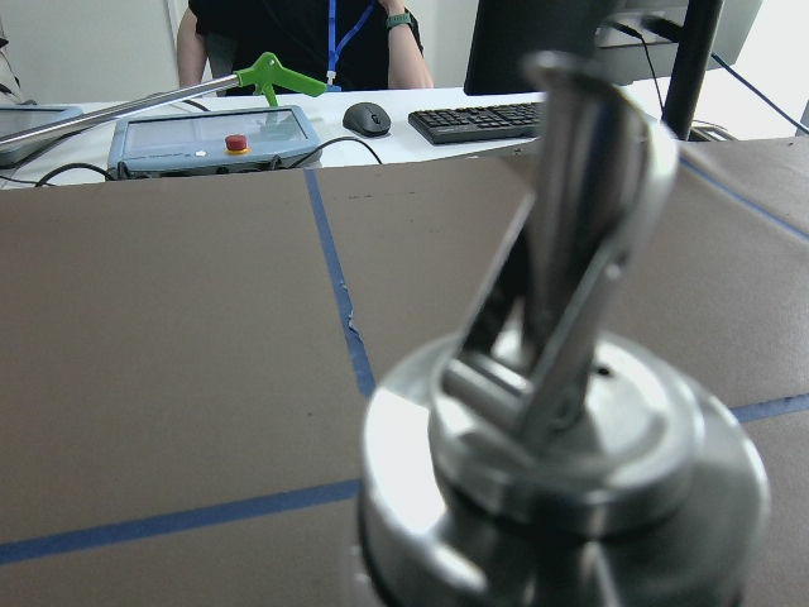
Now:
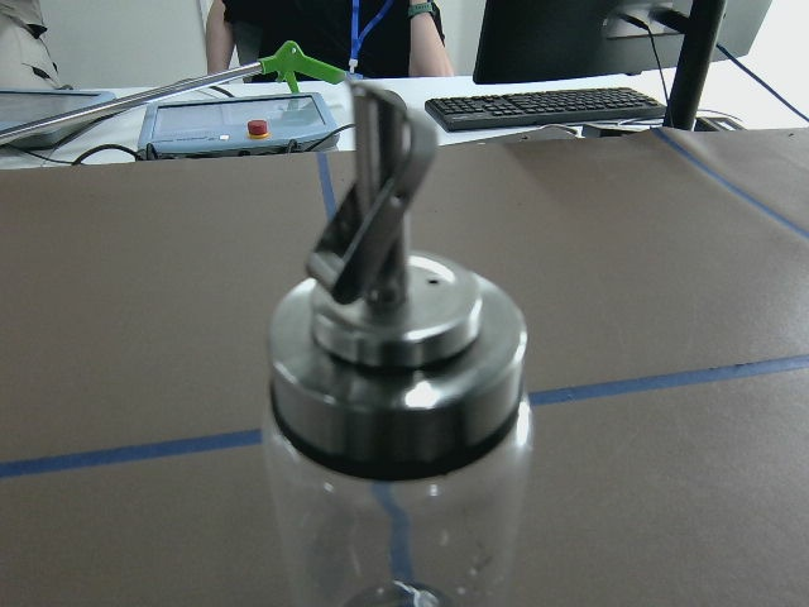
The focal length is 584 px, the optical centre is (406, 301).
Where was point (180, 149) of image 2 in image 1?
[153, 167]
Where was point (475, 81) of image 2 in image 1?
[466, 92]
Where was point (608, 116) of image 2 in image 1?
hidden
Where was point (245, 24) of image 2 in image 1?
[218, 36]
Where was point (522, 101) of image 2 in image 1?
[508, 113]
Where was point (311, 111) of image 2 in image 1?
[291, 125]
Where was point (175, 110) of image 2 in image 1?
[146, 125]
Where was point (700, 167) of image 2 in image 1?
[707, 179]
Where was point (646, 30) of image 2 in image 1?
[639, 39]
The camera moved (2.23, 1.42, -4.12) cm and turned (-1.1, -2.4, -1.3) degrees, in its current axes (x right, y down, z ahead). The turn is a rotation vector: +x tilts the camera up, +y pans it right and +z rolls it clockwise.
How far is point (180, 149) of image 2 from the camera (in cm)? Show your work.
Match in image 1: (153, 167)
Lens distortion: small
Without the rotation = (153, 167) rotated by (1.1, 2.4, 1.3) degrees = (184, 152)
Shift in x = 184 - 180 = 4 px, too small to triangulate
Depth by eye ≈ 84.2 cm
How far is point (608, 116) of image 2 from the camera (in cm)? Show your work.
Match in image 1: hidden, so can't triangulate
Depth by eye ≈ 106.9 cm
